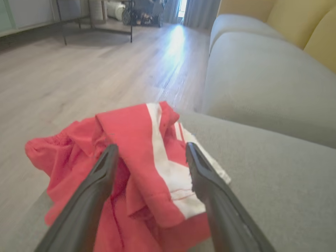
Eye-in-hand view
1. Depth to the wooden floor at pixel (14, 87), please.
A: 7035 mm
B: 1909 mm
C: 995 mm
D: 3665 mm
C
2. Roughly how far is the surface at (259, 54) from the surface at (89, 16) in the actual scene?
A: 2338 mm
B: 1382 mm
A
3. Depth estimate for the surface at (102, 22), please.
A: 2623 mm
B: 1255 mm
A
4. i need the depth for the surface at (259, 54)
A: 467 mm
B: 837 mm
B
